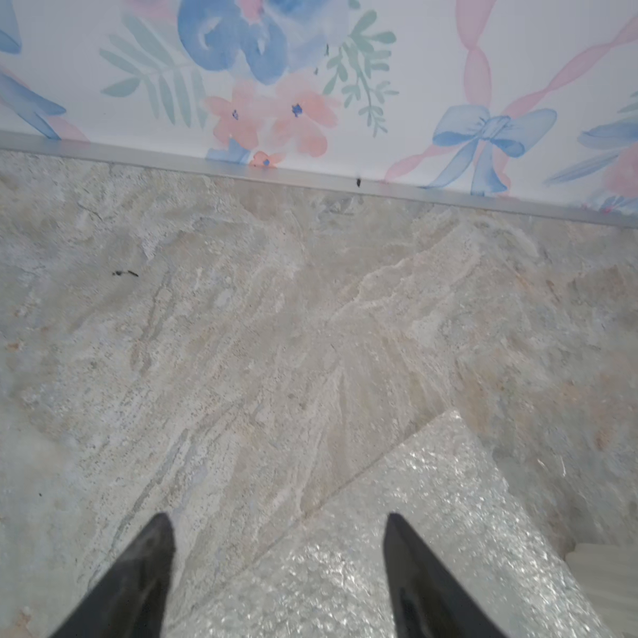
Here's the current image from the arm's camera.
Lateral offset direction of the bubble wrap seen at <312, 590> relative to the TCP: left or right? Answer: right
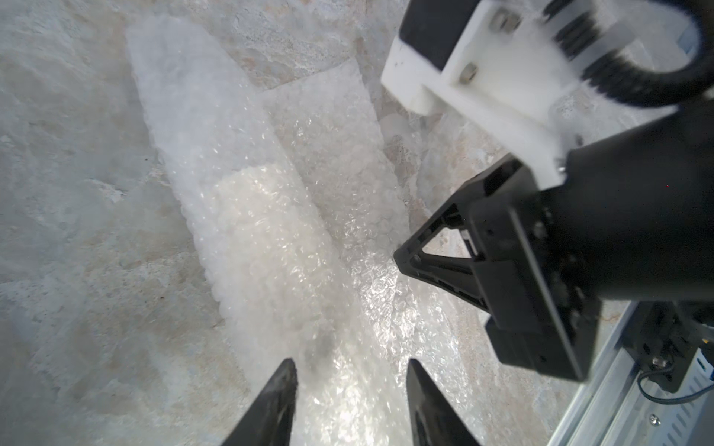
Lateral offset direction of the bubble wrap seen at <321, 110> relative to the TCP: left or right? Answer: left
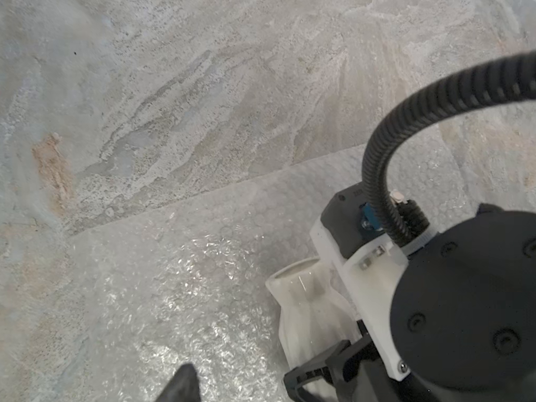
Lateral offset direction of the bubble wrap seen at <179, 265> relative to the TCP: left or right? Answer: left
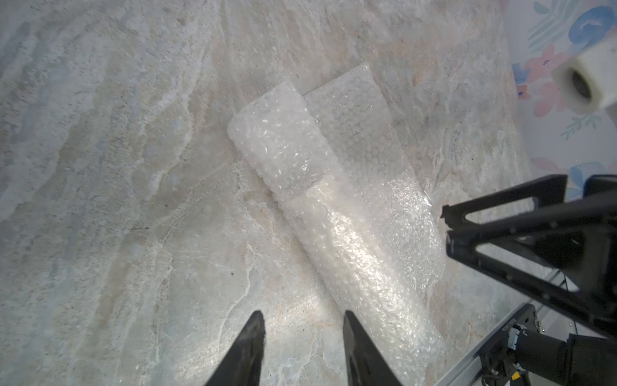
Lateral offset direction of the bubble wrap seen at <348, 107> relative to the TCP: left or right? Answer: right
